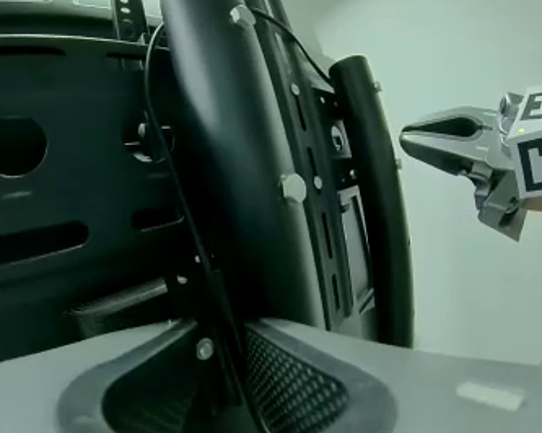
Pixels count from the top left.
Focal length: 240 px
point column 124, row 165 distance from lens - 10 centimeters
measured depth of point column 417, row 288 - 138 centimeters
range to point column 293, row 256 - 12 centimeters
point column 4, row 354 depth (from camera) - 9 centimeters
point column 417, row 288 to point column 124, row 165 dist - 165 centimeters
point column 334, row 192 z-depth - 25 centimeters
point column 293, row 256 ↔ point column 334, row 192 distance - 15 centimeters
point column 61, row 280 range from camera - 8 centimeters
